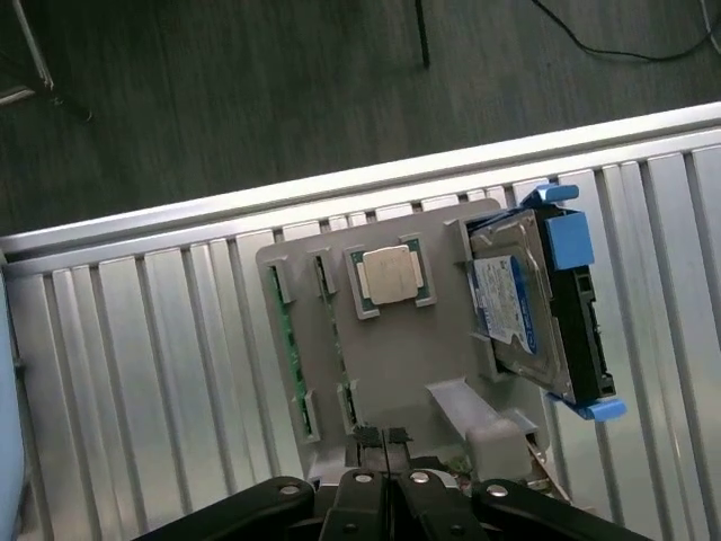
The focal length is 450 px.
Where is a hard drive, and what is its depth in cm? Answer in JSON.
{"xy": [530, 276], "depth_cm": 24.0}
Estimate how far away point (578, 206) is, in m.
0.379
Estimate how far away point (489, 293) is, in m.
0.315
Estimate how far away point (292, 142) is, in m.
1.225
